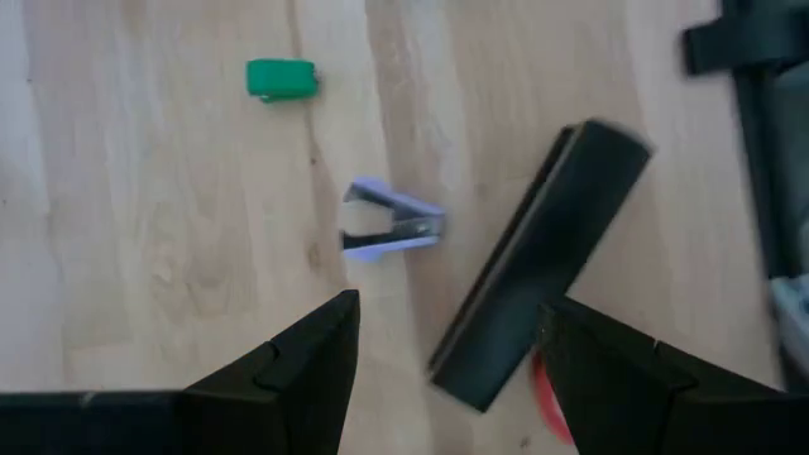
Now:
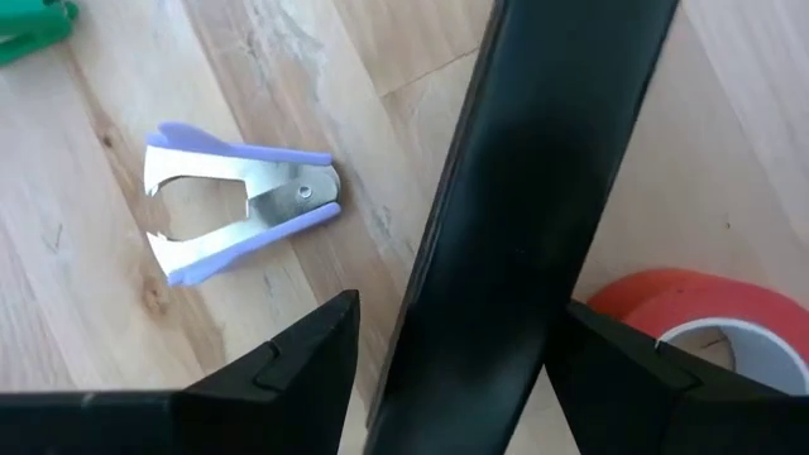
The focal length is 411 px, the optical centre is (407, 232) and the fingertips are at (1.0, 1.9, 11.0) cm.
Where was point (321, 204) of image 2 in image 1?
[429, 234]
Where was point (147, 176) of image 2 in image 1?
[342, 195]
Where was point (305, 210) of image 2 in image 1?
[420, 236]
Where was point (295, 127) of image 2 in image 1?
[423, 186]
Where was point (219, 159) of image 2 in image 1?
[384, 198]
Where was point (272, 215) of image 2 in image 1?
[402, 234]
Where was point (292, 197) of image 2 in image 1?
[416, 228]
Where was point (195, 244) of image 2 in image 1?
[359, 239]
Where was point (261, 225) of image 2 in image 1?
[395, 238]
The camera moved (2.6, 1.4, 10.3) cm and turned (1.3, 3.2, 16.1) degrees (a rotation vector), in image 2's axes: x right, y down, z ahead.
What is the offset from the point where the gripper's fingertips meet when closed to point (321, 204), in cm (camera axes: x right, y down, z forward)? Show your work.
In image 1: (429, 234)
Lens distortion: small
With the camera's turn undone = (429, 234) rotated by (-1.3, -3.2, -16.1) degrees = (407, 240)
Disparity in x = 407 - 321 = 86 px
Pixels from centre = 407 - 407 = 0 px
Depth = (focal length * move right - pixels from centre * move ahead) / disparity = (411 * 2.6 - 0 * 10.3) / 86 = (1068.6 - 0) / 86 = 1068.6 / 86 = 12.4 cm
Right of the camera = (x - centre x) * depth / focal length = (321 - 407) * 12.4 / 411 = -2.6 cm
Down from the camera = (y - centre y) * depth / focal length = (204 - 232) * 12.4 / 411 = -0.8 cm
Offset = (right, down, depth) - fingertips = (-2.6, -0.8, 12.4) - (1.0, 1.9, 11.0) = (-3.6, -2.7, 1.4) cm
Between the fingers? no
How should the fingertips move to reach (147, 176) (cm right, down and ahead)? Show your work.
In image 1: (342, 195)
Lens distortion: small
With the camera's turn undone = (342, 195) rotated by (-1.3, -3.2, -16.1) degrees = (312, 227)
Disparity in x = 312 - 147 = 165 px
Pixels from centre = 312 - 407 = -95 px
Depth = (focal length * move right - pixels from centre * move ahead) / disparity = (411 * 2.6 - (-95) * 10.3) / 165 = (1068.6 - (-978.5)) / 165 = 2047.1 / 165 = 12.4 cm
Right of the camera: about -8.0 cm
Down from the camera: about -1.7 cm
Offset = (right, down, depth) - fingertips = (-8.0, -1.7, 12.4) - (1.0, 1.9, 11.0) = (-9.0, -3.6, 1.4) cm
Between the fingers? no
